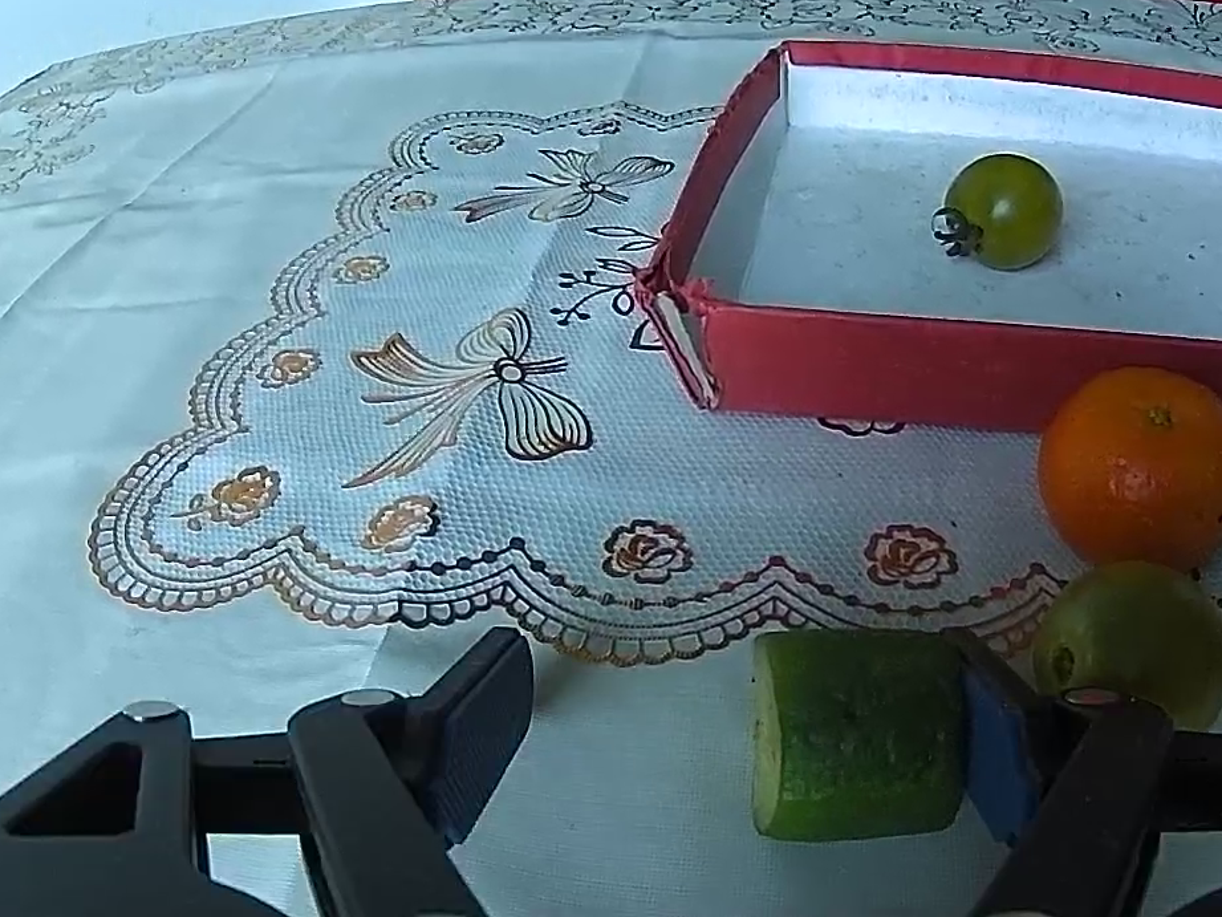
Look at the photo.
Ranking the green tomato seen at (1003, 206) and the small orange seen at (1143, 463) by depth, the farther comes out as the green tomato.
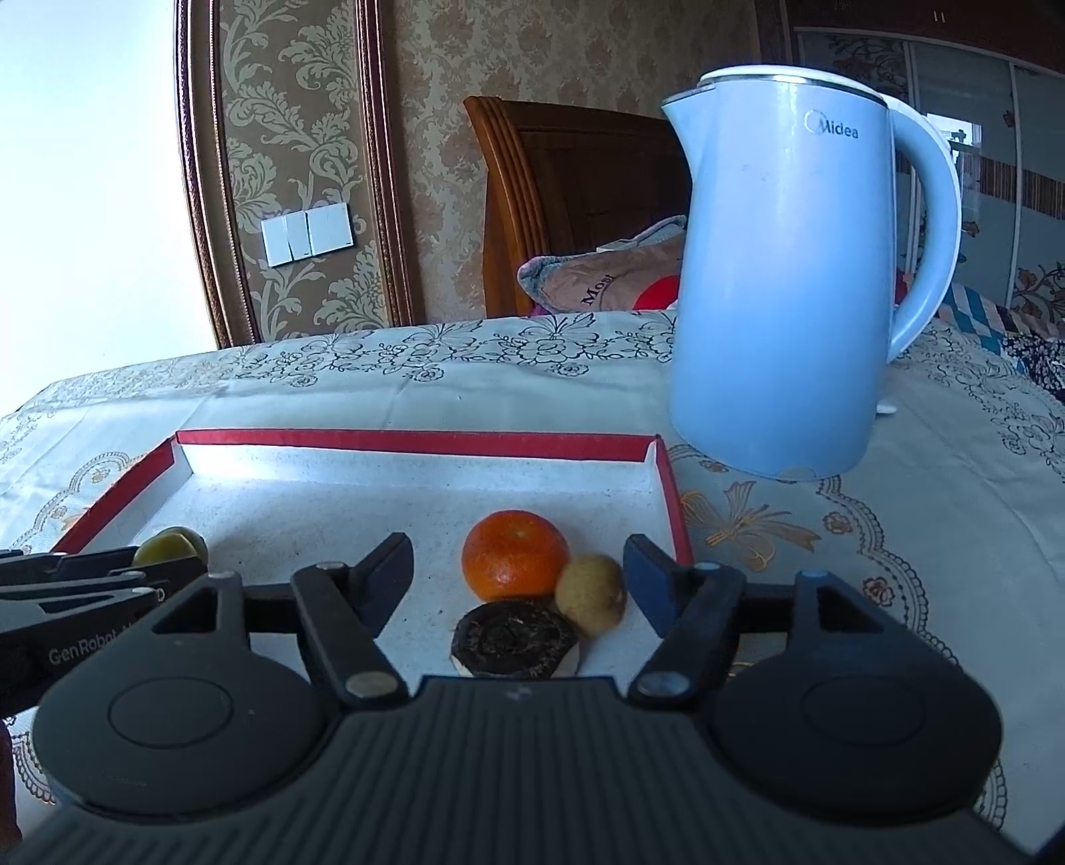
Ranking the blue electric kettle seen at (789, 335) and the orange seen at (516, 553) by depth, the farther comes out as the blue electric kettle.
